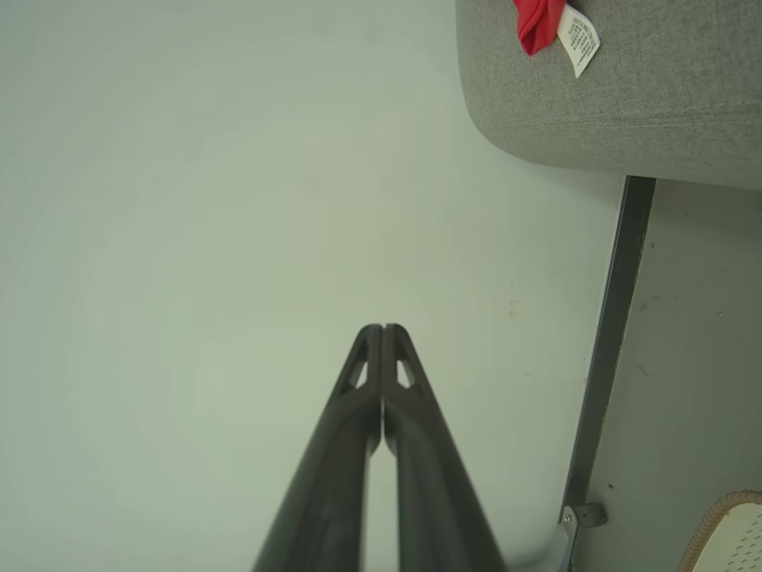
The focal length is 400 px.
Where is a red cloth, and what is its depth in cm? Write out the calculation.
Location: (532, 33)
Endpoints: (517, 27), (558, 27)
Span in the image = 558 - 517 = 41 px
Actual span: about 2.2 cm
Distance = focal length * actual span / span in the image = 400 * 2.2 / 41 = 21.5 cm
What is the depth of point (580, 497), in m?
0.813
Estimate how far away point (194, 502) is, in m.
0.673
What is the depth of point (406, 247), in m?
0.561
